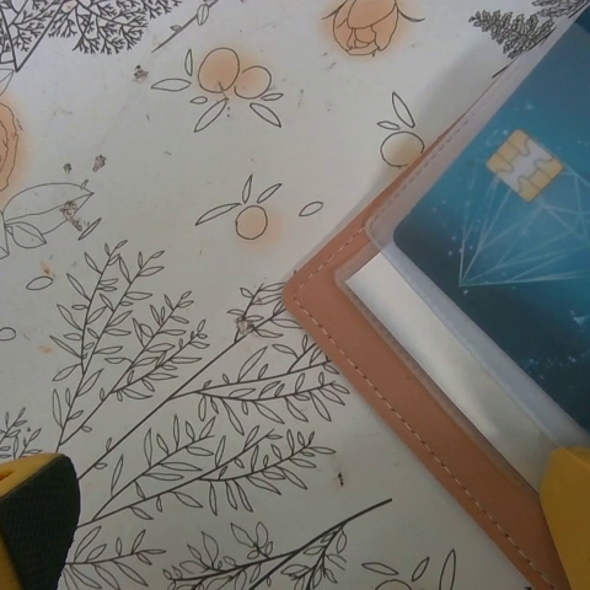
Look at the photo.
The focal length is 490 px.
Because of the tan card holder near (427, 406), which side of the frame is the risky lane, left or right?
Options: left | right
right
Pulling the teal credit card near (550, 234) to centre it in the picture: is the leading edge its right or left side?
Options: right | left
left
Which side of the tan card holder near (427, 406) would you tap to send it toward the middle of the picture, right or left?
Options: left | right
right
